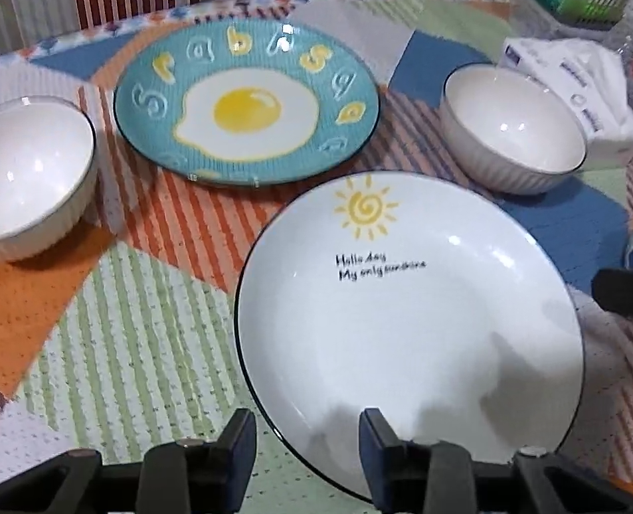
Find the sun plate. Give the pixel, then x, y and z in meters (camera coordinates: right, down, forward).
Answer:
(410, 320), at (0.056, 0.037, 0.291)

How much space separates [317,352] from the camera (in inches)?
10.73

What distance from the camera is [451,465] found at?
0.090m

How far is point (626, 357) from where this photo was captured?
0.304 meters

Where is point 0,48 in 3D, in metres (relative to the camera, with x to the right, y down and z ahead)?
(-0.760, -0.532, 0.954)

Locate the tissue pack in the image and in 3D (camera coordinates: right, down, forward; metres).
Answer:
(573, 84), at (0.227, -0.157, 0.379)

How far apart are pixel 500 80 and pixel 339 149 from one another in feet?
0.494

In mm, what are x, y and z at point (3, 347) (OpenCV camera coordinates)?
(-188, 51, 252)

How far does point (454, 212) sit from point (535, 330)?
0.091 meters

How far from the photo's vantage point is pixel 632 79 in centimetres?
42.1

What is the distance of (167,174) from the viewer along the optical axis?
33.5 cm

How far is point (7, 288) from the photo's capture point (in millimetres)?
272

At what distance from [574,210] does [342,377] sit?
0.250 meters

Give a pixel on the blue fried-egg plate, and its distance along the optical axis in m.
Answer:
[248,102], 0.371 m

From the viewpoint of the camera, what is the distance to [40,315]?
267 mm

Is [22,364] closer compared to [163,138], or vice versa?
[22,364]

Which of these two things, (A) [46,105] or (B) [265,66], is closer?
(A) [46,105]

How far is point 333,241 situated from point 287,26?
217 millimetres

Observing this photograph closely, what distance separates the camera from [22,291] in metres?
0.273

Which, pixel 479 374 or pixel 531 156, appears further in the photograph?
pixel 531 156
